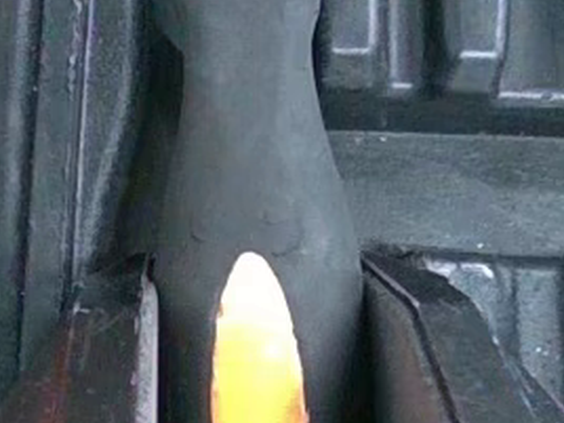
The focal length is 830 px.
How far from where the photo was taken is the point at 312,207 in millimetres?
80

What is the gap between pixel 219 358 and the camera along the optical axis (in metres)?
0.075

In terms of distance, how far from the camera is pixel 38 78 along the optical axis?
92 mm

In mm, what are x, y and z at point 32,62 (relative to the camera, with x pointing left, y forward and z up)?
(28, 92, 17)

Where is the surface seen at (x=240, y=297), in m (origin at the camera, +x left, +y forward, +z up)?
(0.004, 0.076, -0.008)

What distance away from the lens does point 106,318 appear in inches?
2.99

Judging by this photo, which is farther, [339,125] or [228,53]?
[339,125]

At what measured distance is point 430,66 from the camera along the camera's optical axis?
10.5 cm

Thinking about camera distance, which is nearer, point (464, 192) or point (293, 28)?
point (293, 28)

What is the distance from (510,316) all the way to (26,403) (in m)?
0.064

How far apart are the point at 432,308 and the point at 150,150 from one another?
0.143ft

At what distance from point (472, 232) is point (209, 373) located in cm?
4.6

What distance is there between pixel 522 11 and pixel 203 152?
5.2cm

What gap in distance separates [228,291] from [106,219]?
2.3 centimetres

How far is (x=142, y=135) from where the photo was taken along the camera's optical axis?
0.340 ft

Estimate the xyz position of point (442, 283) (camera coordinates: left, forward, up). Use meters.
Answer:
(-0.015, 0.082, -0.007)

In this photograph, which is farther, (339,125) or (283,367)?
(339,125)

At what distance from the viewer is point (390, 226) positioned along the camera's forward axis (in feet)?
0.351

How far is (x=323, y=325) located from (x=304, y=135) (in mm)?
19

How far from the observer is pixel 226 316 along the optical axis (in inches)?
2.99

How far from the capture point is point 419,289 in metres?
0.081
